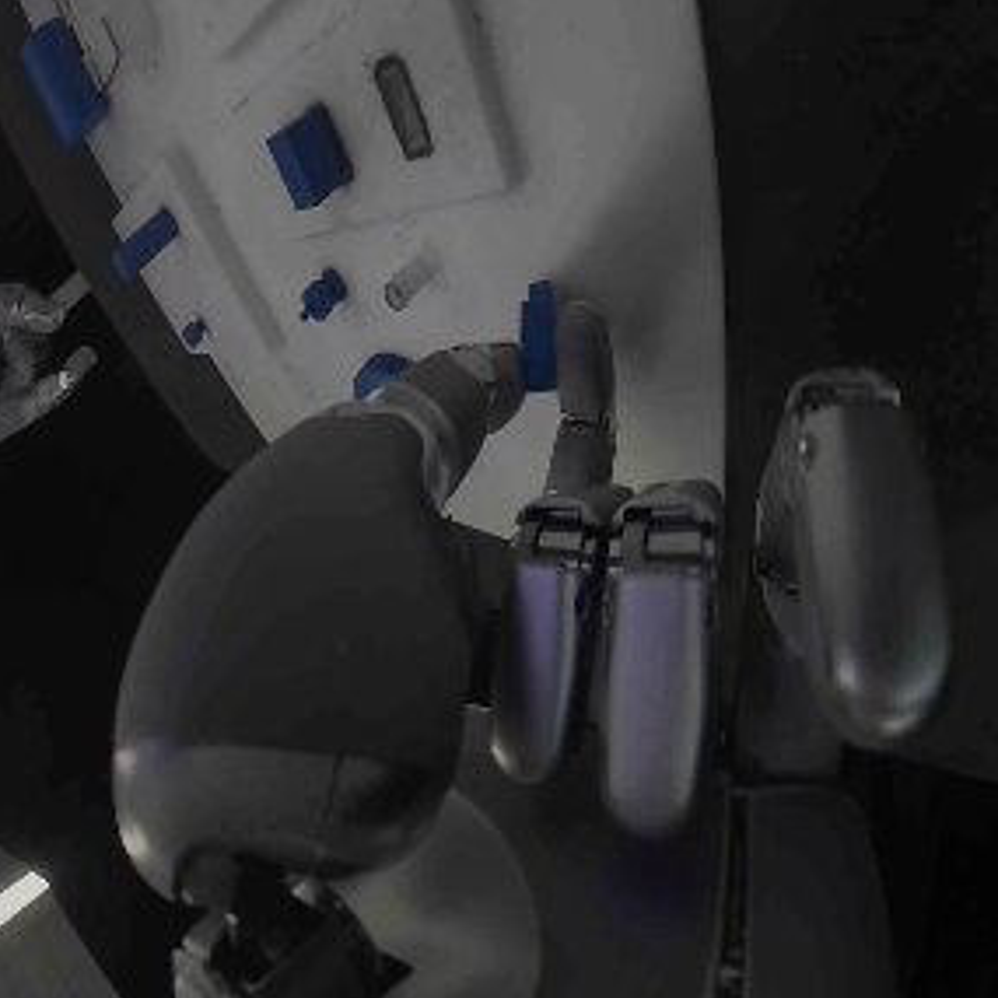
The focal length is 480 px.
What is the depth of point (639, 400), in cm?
15.0
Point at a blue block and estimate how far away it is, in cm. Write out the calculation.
Pixel: (306, 155)
Edge pixels: (293, 124), (327, 193)
Apparent size = √((327 − 293)² + (193 − 124)²) = 77 px
Actual size ≈ 2.0 cm
Depth = focal length × actual size / apparent size = 480 × 2.0 / 77 = 12.5 cm
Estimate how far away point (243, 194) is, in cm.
19.3
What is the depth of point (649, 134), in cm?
9.7
